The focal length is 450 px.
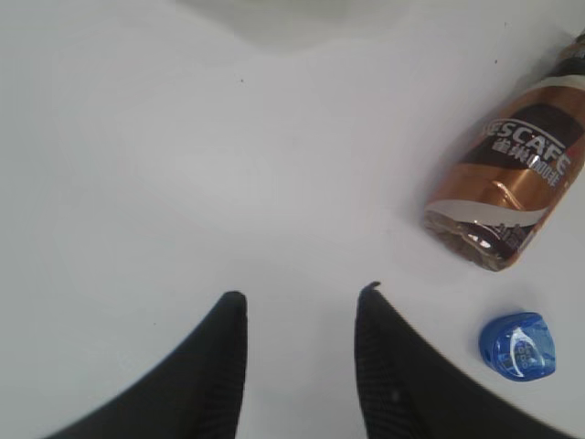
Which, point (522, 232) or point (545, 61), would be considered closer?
point (522, 232)

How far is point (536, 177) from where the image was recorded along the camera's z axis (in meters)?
0.235

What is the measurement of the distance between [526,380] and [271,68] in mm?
248

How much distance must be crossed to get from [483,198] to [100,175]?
0.755ft

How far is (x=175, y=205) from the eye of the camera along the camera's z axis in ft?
0.948

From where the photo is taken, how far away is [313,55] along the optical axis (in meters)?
0.297

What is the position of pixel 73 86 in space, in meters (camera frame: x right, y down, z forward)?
(-0.142, -0.077, 0.293)

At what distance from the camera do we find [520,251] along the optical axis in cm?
24.2

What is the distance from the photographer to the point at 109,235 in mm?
287

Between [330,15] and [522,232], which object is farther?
[330,15]

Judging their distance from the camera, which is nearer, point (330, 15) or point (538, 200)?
point (538, 200)

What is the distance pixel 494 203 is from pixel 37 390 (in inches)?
11.43

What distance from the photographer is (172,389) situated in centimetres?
7.5

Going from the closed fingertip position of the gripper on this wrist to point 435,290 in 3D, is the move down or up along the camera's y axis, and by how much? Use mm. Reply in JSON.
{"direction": "down", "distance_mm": 23}

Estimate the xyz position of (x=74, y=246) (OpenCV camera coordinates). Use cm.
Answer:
(-13.8, 2.6, 28.6)

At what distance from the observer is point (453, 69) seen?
0.298 m

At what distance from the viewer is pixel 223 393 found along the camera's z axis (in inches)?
3.54

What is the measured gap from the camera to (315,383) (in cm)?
28.2

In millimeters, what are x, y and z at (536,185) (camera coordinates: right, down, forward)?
(126, -10, 235)

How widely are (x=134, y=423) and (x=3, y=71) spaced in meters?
0.305

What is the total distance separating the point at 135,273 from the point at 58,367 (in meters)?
0.073

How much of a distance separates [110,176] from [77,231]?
0.040 m

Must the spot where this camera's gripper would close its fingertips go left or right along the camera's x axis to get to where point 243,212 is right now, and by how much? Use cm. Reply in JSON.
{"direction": "left", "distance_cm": 3.4}

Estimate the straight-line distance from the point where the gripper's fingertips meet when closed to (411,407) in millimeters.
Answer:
53

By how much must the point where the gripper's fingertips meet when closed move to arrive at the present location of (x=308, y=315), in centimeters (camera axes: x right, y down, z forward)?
(0.7, 3.8, 16.5)
